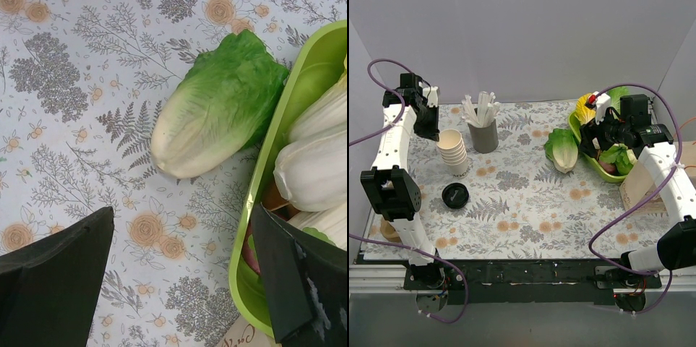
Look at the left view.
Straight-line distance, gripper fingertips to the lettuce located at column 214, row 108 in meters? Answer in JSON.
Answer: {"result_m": 0.164}
